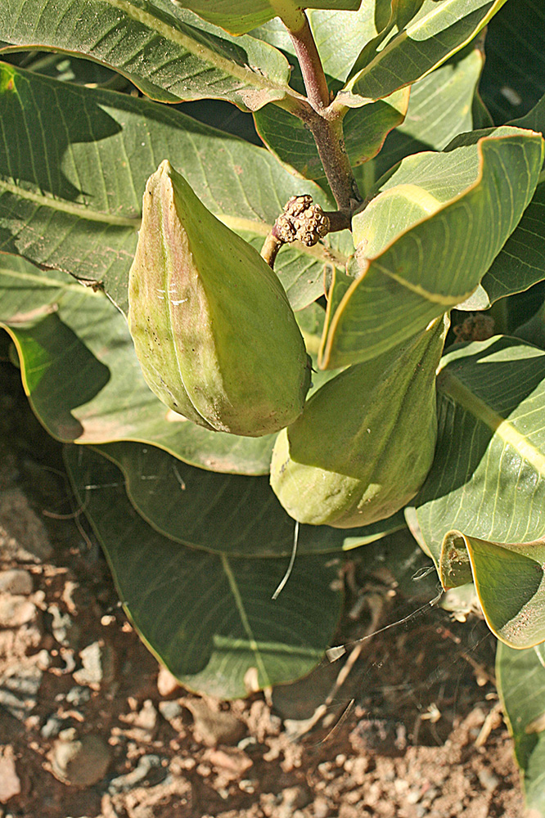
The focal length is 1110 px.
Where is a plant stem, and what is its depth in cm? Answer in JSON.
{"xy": [323, 118], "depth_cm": 35.6}
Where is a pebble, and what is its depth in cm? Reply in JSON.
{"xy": [80, 758], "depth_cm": 52.0}
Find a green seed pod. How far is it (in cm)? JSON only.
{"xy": [212, 318], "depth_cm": 32.4}
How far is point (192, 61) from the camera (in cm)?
35.5
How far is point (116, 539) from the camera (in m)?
0.514
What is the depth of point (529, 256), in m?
0.375
